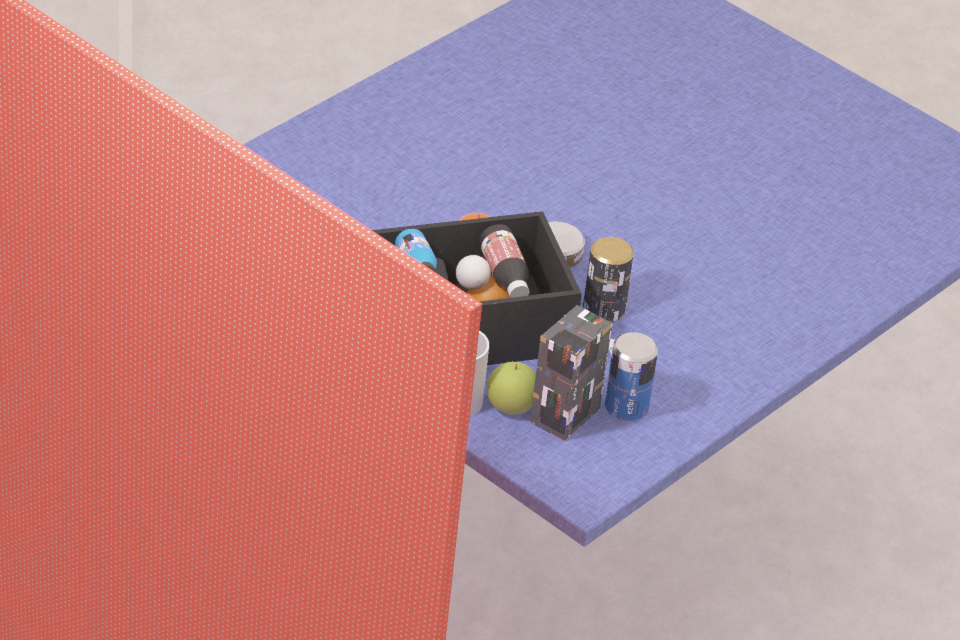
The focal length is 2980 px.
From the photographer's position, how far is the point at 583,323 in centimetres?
428.9

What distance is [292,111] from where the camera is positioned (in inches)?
244.96

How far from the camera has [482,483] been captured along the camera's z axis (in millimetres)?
5402

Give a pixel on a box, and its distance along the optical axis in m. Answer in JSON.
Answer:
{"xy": [570, 372], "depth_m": 4.261}

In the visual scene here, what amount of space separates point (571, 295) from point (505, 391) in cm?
19.0

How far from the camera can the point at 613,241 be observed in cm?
451.5

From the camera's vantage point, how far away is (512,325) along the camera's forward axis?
4420 millimetres

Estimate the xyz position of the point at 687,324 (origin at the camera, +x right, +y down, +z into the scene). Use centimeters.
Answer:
(31.8, 0.7, 457.1)

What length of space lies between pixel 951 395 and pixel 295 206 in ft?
7.361

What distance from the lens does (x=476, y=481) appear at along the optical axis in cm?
540.5

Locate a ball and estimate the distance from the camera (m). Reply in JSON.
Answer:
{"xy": [473, 272], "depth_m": 4.447}

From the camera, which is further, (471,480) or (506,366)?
(471,480)

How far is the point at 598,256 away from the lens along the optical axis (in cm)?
448.6

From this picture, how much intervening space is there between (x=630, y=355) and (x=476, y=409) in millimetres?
243

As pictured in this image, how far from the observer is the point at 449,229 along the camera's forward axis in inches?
177.97

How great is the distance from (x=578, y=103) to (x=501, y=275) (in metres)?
0.631

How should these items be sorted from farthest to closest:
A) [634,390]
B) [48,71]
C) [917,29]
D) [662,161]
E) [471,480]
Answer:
[917,29] → [471,480] → [662,161] → [634,390] → [48,71]

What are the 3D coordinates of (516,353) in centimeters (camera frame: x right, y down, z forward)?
(5.5, 5.0, 446.0)

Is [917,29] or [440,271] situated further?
[917,29]
